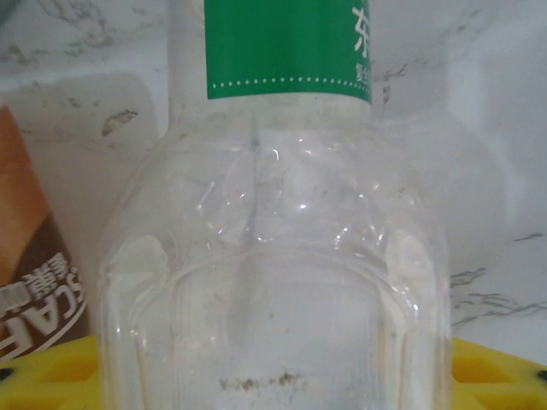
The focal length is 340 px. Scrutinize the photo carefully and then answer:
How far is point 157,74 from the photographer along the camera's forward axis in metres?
0.113

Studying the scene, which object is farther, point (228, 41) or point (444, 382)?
point (228, 41)

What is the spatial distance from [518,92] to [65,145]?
153mm

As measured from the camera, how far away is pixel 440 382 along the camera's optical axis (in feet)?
0.198

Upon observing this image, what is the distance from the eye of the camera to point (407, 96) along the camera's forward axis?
0.355 ft

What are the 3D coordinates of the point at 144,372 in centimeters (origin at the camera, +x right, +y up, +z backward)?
(-2.6, -3.3, -6.7)

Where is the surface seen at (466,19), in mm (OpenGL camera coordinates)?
(60, 59, -104)

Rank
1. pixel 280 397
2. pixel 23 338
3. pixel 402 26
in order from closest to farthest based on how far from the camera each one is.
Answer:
pixel 280 397 → pixel 23 338 → pixel 402 26

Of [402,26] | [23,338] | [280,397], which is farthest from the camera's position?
[402,26]

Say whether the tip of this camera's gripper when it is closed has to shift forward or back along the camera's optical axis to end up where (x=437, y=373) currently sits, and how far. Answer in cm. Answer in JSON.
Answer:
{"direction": "back", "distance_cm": 3.0}

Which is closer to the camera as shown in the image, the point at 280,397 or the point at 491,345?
the point at 280,397

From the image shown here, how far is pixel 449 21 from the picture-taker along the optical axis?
0.104 metres

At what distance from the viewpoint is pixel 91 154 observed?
0.119 metres

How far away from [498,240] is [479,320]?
2.9 centimetres

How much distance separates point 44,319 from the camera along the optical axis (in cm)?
8.8

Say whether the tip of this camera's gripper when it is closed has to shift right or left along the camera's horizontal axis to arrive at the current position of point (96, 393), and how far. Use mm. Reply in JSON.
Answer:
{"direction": "left", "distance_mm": 31}

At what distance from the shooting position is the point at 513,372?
6.3 cm

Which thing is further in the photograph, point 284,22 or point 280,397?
point 284,22

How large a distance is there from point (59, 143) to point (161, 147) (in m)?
0.038

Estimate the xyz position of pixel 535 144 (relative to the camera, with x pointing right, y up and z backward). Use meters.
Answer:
(0.084, 0.020, -0.107)

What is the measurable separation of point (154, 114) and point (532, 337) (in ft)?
0.498

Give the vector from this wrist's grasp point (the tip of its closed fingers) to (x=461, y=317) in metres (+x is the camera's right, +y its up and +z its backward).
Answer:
(0.065, -0.002, -0.023)

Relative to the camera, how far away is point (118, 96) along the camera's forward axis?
0.115m

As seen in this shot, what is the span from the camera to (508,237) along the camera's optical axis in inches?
4.40

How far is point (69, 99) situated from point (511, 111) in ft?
0.486

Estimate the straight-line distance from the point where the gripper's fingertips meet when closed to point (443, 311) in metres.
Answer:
0.061
